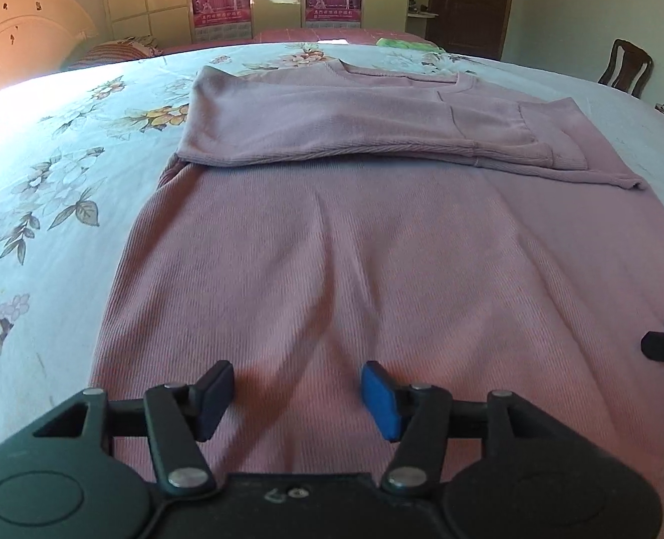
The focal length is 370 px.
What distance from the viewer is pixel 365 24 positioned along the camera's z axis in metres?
2.25

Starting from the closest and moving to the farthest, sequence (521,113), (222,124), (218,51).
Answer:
(222,124), (521,113), (218,51)

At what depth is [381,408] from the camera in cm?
11.7

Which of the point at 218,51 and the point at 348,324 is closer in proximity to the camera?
the point at 348,324

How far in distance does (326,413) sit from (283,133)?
217 millimetres

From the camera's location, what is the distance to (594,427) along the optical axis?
5.26 inches

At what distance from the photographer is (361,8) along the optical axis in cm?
215.7

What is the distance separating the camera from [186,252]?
205 mm

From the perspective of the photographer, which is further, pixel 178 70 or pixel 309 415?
pixel 178 70

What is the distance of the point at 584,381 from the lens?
15.0 centimetres

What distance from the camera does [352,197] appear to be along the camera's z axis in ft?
0.80

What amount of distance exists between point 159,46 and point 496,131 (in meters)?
2.60

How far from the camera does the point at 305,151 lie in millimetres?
264

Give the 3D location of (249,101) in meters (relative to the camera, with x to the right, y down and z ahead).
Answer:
(-0.081, -0.172, 0.346)

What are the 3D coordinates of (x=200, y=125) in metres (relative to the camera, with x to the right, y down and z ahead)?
(-0.116, -0.131, 0.303)

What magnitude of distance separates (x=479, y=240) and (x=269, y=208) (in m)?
0.14

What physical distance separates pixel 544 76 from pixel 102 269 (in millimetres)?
758

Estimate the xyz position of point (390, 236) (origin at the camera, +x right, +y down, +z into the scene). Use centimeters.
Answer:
(3.5, -2.0, 21.9)

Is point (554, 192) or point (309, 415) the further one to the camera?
point (554, 192)

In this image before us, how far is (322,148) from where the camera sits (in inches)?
10.39

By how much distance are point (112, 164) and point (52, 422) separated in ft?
0.91

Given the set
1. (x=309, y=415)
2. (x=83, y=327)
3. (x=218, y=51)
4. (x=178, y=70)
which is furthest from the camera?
(x=218, y=51)

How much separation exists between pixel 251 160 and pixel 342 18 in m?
2.57
